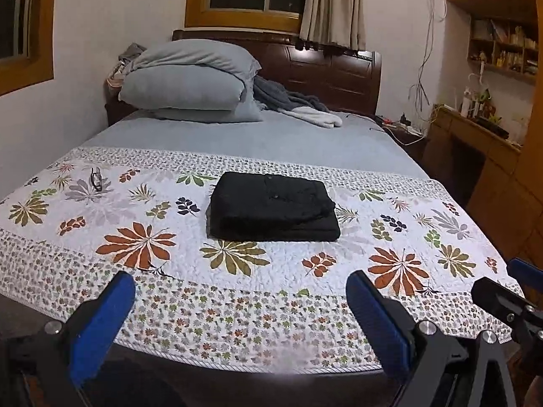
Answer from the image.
Find a quilt. Give the pixel, then the depth in metres.
=> (155, 263), 0.504 metres
